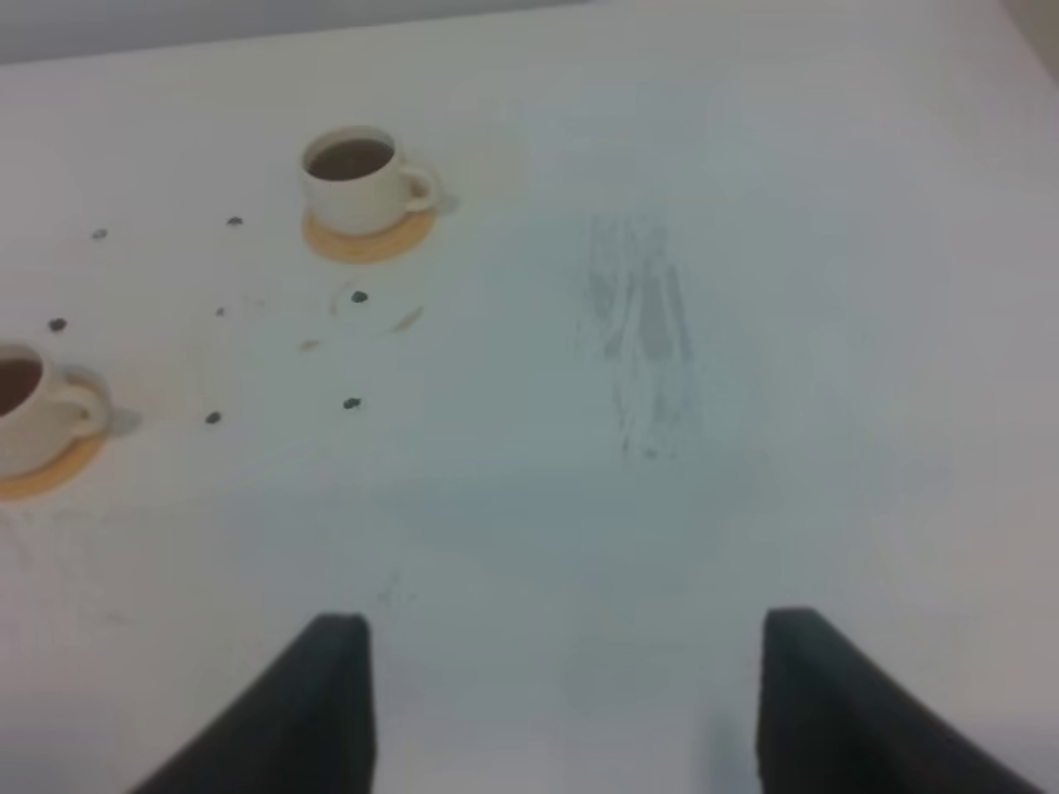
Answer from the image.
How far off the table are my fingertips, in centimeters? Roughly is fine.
The tips are 24 cm up.
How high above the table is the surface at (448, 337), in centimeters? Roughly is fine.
It's 0 cm up.
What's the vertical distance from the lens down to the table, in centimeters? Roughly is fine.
The camera is at 36 cm.
